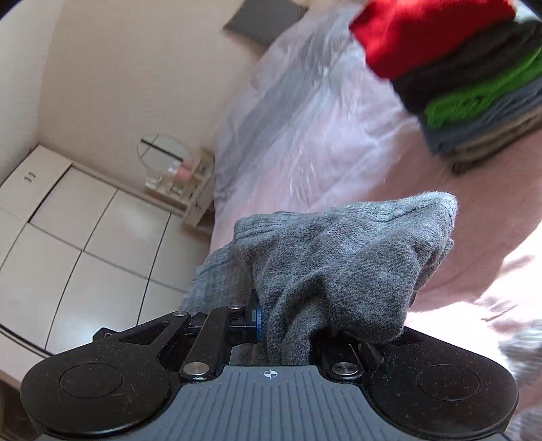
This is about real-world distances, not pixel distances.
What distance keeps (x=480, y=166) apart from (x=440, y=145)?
87 millimetres

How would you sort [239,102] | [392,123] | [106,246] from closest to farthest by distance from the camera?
[392,123] < [239,102] < [106,246]

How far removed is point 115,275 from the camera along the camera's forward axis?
1.684m

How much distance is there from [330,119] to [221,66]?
1241 mm

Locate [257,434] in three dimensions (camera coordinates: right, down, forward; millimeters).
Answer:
(-2, 38, 38)

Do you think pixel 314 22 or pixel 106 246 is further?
pixel 106 246

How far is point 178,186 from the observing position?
2.224 metres

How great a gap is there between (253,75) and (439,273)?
144.5 centimetres

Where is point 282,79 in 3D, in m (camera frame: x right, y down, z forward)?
(0.069, -0.805, 1.143)

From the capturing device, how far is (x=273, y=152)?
1089 mm

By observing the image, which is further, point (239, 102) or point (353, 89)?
point (239, 102)

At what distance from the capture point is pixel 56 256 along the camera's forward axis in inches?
55.15

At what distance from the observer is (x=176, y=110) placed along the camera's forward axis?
1739 millimetres

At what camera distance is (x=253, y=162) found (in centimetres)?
127.0

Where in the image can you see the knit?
(338, 257)

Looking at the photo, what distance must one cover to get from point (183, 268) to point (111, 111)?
1.532 m

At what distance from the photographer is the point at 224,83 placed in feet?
5.272

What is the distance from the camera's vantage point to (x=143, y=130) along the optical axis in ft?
5.981
